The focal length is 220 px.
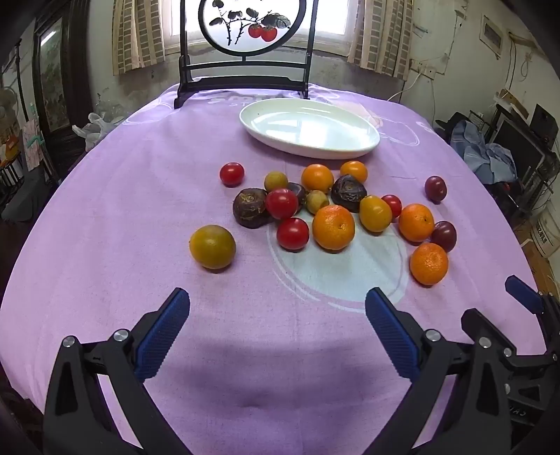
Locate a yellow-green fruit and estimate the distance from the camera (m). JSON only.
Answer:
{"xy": [212, 246], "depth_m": 0.168}

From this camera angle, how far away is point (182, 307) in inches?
3.96

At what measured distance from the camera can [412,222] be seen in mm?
206

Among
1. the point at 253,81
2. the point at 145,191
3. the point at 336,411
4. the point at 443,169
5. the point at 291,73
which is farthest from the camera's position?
the point at 291,73

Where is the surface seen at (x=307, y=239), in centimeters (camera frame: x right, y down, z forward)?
(2.8, 0.8, 19.7)

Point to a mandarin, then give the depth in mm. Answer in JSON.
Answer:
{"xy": [333, 227], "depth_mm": 192}

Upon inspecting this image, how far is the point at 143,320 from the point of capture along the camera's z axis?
0.075 metres

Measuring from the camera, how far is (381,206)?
0.211 metres

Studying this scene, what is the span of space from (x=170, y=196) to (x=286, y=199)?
5.87 inches

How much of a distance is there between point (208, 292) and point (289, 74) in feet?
3.941

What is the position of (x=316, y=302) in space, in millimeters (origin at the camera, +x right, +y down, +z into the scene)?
(34, 60, 173)

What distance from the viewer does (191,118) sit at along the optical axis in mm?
388

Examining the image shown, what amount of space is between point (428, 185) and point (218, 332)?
344 mm

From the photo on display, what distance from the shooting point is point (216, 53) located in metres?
0.835

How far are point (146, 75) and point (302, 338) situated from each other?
147.6cm

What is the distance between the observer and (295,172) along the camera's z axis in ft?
0.937

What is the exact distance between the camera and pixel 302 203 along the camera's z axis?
0.227 m

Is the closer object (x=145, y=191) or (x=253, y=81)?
(x=145, y=191)

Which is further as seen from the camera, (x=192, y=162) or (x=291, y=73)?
(x=291, y=73)
